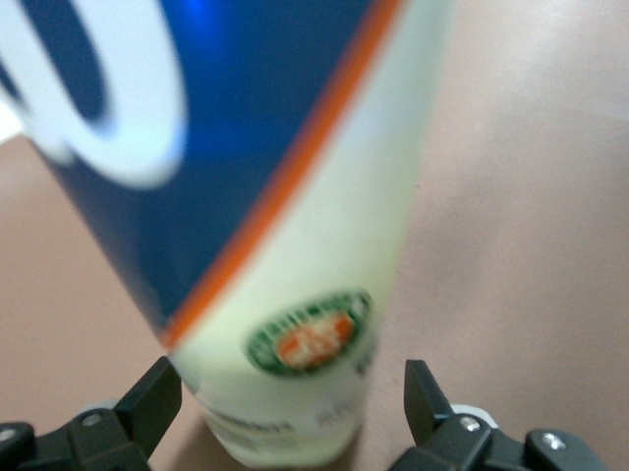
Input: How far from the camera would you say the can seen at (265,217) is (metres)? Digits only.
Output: 0.062
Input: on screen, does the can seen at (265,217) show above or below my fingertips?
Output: above
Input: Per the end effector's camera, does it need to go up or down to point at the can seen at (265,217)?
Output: up
